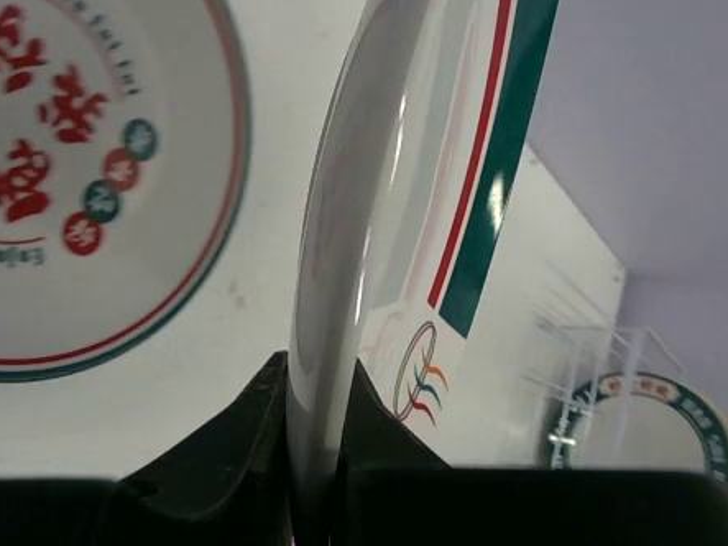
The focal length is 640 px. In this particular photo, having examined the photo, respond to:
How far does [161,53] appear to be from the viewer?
10.94 inches

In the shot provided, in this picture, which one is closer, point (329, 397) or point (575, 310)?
point (329, 397)

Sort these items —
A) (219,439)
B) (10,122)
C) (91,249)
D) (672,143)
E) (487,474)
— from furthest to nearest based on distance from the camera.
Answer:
(672,143), (91,249), (10,122), (219,439), (487,474)

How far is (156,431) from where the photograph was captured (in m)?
0.318

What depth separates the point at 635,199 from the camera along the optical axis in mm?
732

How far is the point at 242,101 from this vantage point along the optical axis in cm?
30.1

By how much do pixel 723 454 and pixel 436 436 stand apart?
376 mm

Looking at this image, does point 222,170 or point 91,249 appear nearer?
point 91,249

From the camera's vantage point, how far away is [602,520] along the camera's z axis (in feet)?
0.107

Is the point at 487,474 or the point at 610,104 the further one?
the point at 610,104

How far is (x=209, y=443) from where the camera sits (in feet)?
0.293

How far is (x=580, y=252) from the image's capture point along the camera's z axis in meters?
0.825

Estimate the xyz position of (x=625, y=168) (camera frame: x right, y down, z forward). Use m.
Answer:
(0.261, -0.104, 0.655)

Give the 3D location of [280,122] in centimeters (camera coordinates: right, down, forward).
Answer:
(-4.7, -8.4, 36.2)

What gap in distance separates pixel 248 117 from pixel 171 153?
0.134 ft

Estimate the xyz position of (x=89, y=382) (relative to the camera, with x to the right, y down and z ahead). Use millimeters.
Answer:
(-124, 50, 284)

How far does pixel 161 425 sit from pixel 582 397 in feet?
2.035

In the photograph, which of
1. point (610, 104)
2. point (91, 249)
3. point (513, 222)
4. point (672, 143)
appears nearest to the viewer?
point (91, 249)

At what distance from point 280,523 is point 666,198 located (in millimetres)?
707

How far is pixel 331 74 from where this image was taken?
1.288 feet

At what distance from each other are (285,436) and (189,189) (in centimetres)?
21.3

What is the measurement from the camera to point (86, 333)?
0.875 feet
